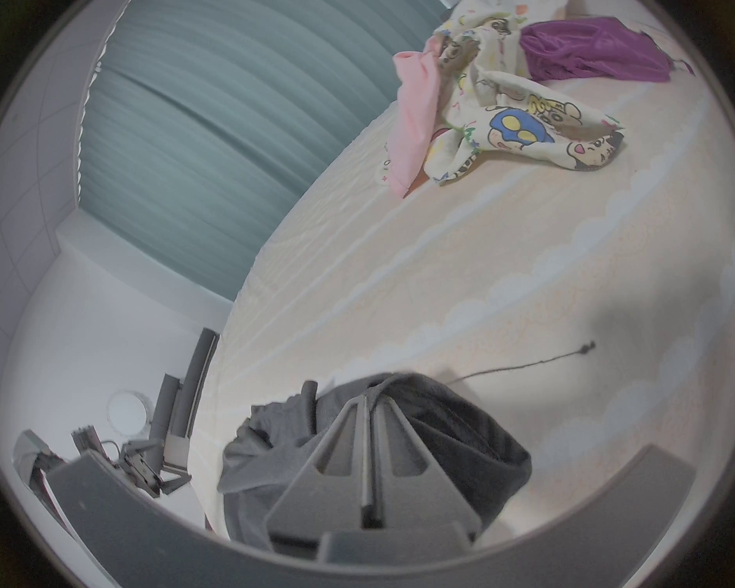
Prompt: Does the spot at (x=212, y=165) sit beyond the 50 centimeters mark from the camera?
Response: yep

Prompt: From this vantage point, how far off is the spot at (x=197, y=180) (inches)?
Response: roughly 46.1 inches

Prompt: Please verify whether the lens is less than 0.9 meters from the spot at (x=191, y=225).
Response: nope

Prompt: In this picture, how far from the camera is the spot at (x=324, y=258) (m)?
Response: roughly 0.308 meters

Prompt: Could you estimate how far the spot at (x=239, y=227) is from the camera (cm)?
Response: roughly 155.2 centimeters

